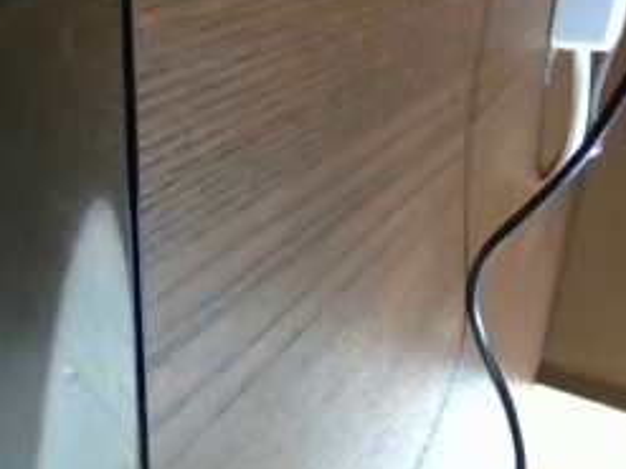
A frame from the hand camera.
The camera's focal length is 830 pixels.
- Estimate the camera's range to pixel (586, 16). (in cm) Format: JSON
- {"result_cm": 40.4}
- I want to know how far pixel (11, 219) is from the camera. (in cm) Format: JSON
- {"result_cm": 7.7}
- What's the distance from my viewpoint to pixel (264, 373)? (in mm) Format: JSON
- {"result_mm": 165}
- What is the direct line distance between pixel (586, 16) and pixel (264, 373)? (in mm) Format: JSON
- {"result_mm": 301}
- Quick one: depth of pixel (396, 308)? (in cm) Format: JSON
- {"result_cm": 25.3}
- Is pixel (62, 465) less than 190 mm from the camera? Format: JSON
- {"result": true}
